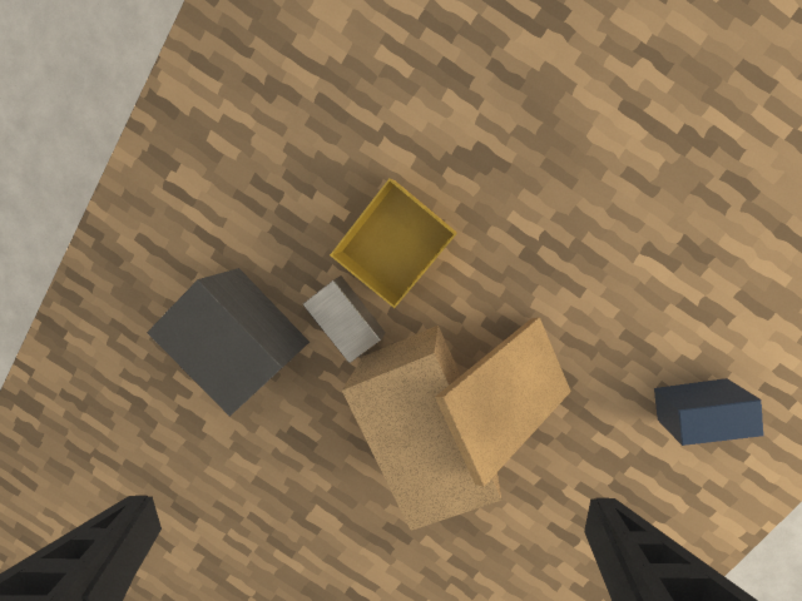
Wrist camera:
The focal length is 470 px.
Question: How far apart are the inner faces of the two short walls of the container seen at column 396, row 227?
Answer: 8.0 centimetres.

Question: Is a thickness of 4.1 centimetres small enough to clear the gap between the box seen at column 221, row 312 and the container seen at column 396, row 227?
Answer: Yes.

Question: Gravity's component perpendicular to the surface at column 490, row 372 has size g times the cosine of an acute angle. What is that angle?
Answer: 47°.

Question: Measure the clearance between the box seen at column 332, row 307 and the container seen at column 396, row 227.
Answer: 1.8 centimetres.

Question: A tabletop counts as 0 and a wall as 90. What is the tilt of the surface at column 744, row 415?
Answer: 0°.

